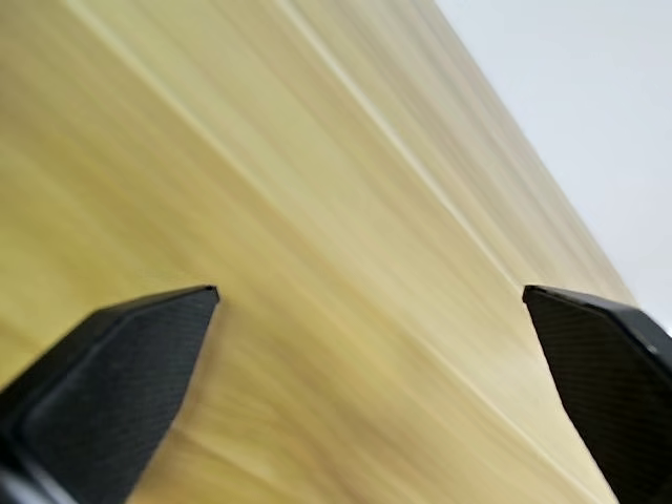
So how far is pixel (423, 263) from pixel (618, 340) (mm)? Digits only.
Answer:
110
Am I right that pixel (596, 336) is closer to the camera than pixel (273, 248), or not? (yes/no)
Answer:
yes
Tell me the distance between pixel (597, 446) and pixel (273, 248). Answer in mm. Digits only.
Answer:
106
